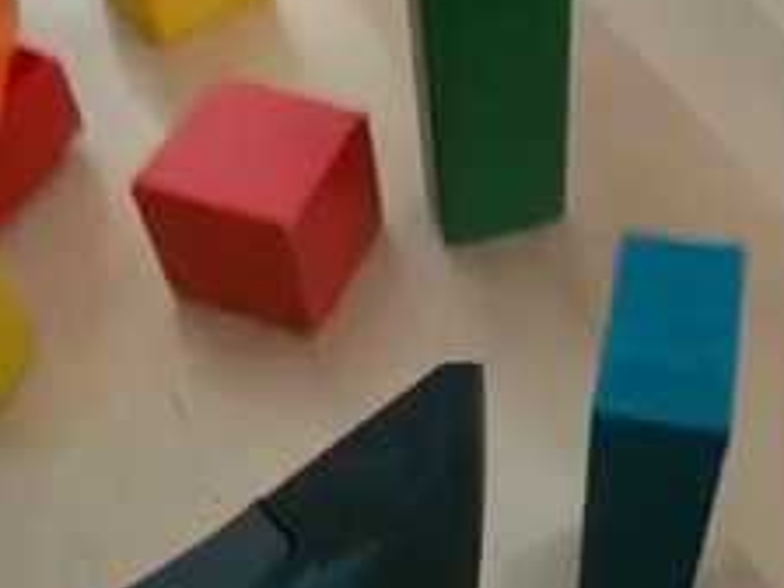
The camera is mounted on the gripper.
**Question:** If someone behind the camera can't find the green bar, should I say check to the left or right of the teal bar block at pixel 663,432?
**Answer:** left

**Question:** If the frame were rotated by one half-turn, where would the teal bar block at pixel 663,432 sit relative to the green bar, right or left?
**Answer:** left

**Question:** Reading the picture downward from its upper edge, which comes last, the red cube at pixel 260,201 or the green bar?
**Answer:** the red cube

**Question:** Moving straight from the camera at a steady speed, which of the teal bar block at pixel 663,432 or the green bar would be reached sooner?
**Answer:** the teal bar block

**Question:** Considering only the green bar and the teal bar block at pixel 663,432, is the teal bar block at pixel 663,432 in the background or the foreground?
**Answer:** the foreground

